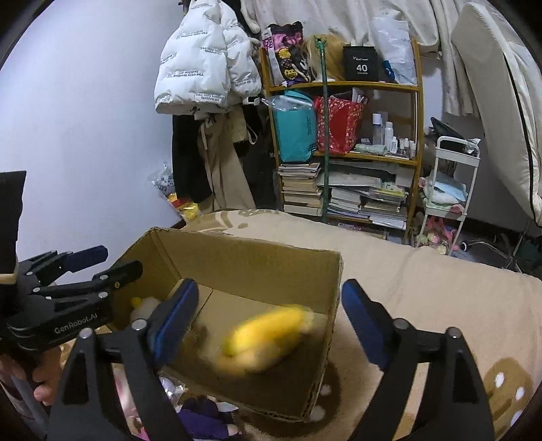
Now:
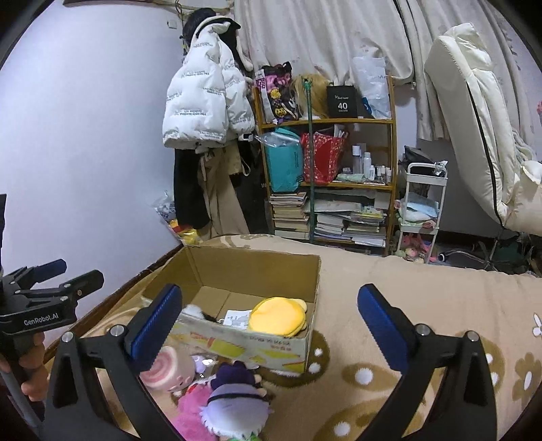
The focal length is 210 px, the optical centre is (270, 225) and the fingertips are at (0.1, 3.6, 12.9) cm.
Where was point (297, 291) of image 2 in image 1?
[305, 298]
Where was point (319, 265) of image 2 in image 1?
[340, 268]
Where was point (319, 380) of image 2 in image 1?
[322, 432]
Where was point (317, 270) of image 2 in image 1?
[337, 273]
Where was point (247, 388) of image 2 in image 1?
out of view
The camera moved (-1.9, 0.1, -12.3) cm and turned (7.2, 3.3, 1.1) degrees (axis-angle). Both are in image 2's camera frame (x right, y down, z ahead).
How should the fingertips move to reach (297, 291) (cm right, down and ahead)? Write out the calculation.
Same point in image 1: (305, 298)
Lens distortion: small
Corrected for the turn = (305, 298) rotated by (-7.2, -3.3, -1.1) degrees = (296, 328)
Disparity in y = 328 - 291 = 37 px
Pixels from centre = 328 - 225 = 103 px
Depth = (focal length × move down - pixels from centre × move ahead) / disparity = (210 × 0.1 - 103 × (-12.3)) / 37 = (21 - (-1266.9)) / 37 = 1287.9 / 37 = 34.8 cm
Right of the camera ≈ 4.8 cm
Down from the camera ≈ 11.5 cm
Offset = (right, down, depth) - fingertips = (4.8, 11.5, 34.8) - (0.1, 3.6, 12.9) = (4.7, 7.9, 21.9) cm
Between the fingers? no
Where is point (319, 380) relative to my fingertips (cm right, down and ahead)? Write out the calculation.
Same point in image 1: (322, 432)
Lens distortion: too large to triangulate
Depth by eye ≈ 22.4 cm
Right of the camera ≈ 6.8 cm
Down from the camera ≈ 21.3 cm
Offset = (right, down, depth) - fingertips = (6.8, 21.3, 22.4) - (0.1, 3.6, 12.9) = (6.7, 17.7, 9.5) cm
Between the fingers? no
